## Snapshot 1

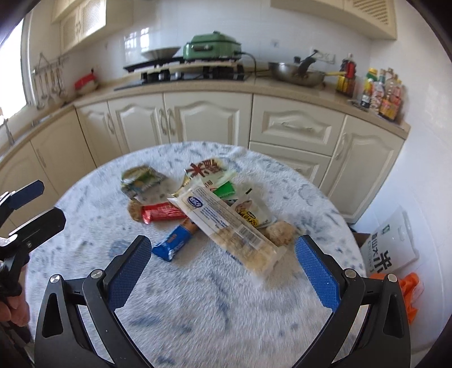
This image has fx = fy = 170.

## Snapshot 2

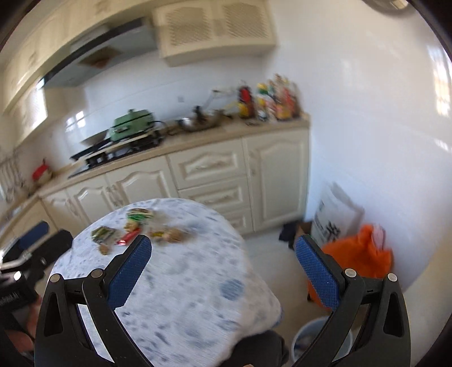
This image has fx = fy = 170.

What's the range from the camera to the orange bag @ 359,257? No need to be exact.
By my estimate, the orange bag @ 359,257 is 48 cm from the camera.
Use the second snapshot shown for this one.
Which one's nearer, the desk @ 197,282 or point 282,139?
Between the desk @ 197,282 and point 282,139, the one that comes first in depth is the desk @ 197,282.
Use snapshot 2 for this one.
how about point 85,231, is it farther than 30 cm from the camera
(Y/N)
Y.
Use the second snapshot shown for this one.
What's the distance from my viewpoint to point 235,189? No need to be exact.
The estimated depth of point 235,189 from the camera is 99 cm.
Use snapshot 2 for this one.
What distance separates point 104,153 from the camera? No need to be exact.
The distance from the camera to point 104,153 is 92 cm.
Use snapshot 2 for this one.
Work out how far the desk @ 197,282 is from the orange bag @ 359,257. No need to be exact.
Straight-line distance, the desk @ 197,282 to the orange bag @ 359,257: 63 cm.
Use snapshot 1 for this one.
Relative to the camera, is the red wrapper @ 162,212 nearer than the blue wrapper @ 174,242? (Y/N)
N.
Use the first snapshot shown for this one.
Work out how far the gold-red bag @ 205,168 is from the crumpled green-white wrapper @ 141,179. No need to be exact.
The distance separating the gold-red bag @ 205,168 and the crumpled green-white wrapper @ 141,179 is roughly 11 cm.
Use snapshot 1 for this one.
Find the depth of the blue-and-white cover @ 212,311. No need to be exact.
The blue-and-white cover @ 212,311 is at a depth of 14 cm.
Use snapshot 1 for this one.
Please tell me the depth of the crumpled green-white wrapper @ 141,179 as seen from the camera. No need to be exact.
The crumpled green-white wrapper @ 141,179 lies at roughly 26 cm from the camera.
